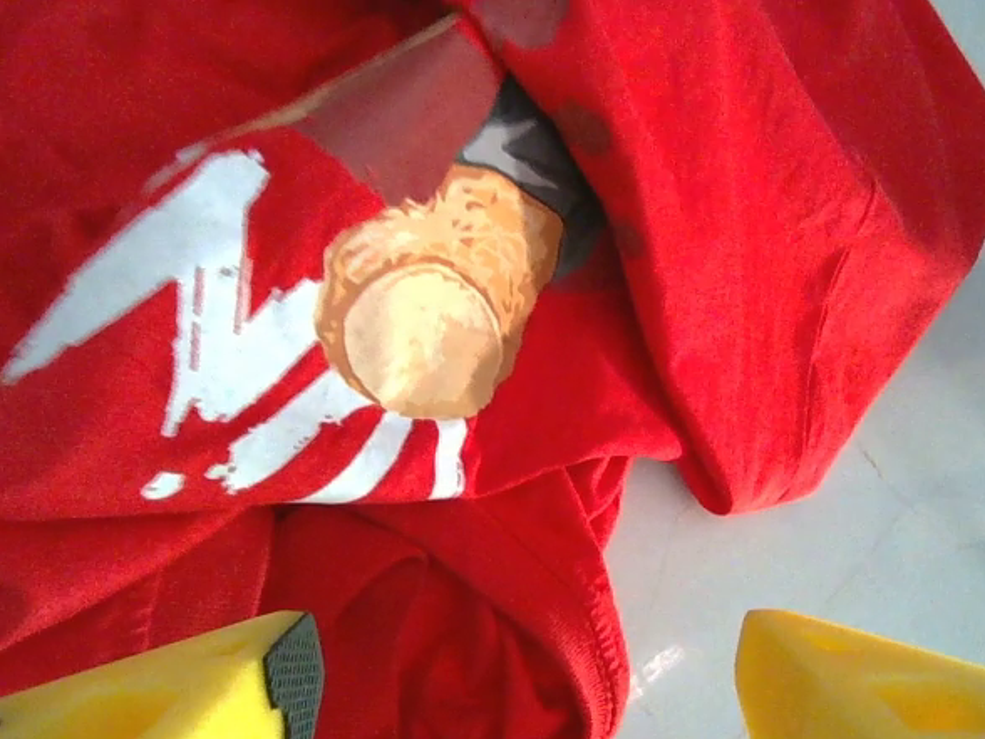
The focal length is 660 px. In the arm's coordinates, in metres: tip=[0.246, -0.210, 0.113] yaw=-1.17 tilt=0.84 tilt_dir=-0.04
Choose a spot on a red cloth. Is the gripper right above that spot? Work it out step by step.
Red cloth: at (789, 158)
Spot straight below the gripper: (394, 626)
Gap right in the picture ≈ 0.103 m
Gap up in the picture ≈ 0.132 m
Picture right, in the arm's axes = (cos(yaw), sin(yaw)) = (cos(-1.17), sin(-1.17)) = (0.390, -0.921)
Picture up, in the arm's axes = (-sin(yaw), cos(yaw)) = (0.921, 0.390)
Move = gap right · picture right + gap up · picture up = 0.103 · (0.390, -0.921) + 0.132 · (0.921, 0.390) = (0.162, -0.043) m
New position = tip + move = (0.246, -0.210) + (0.162, -0.043) = (0.408, -0.253) m
Length of the move = √(0.162² + (-0.043)²) = 0.168 m
Lined up (within 0.02 m)? 0.168 ≥ 0.02, so no
